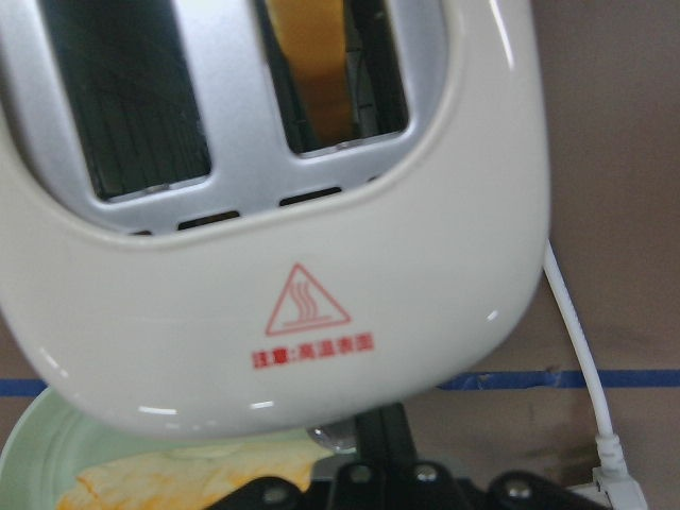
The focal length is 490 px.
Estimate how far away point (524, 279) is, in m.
0.106
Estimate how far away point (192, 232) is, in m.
0.102
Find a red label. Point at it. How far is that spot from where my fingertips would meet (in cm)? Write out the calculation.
Where the fingertips would meet: pixel (379, 436), depth ≈ 16.0 cm
Red label: pixel (305, 307), depth ≈ 10.2 cm
Forward = object depth - fingertip depth = 10.2 - 16.0 = -5.8 cm
Right of the fingertips ≈ -1.9 cm
Down from the fingertips ≈ -4.8 cm
Total distance = sqrt(forward^2 + right^2 + down^2) = sqrt((-5.8)^2 + (-1.9)^2 + (-4.8)^2) = 7.8 cm
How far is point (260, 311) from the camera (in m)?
0.102
